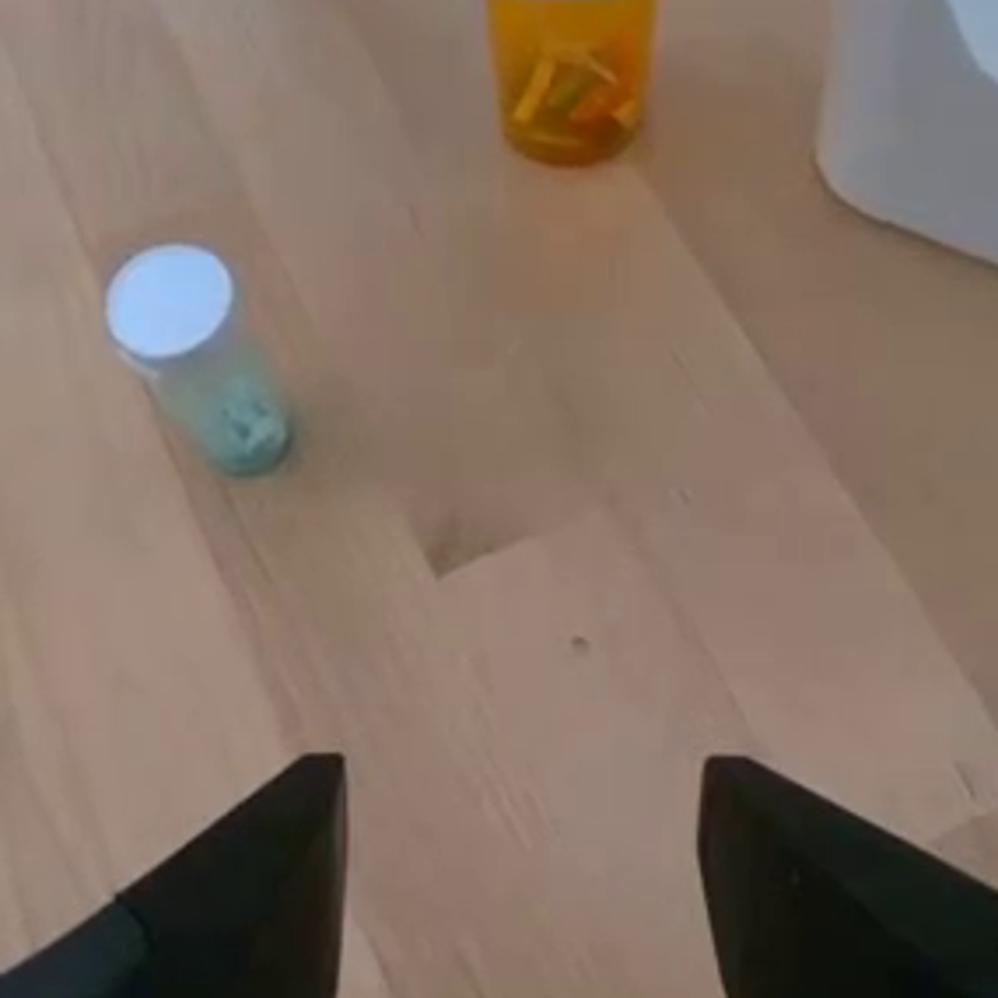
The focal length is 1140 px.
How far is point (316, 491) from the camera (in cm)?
27.9
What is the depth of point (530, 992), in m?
0.237
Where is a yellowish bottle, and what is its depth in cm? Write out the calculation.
Location: (604, 33)
Opposite edges: (495, 70), (649, 70)
Size in the image = 649 - 495 = 154 px
Physical size ≈ 3.8 cm
Distance from the camera = focal length × physical size / size in the image = 1140 × 3.8 / 154 = 28.1 cm
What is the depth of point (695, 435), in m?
0.272
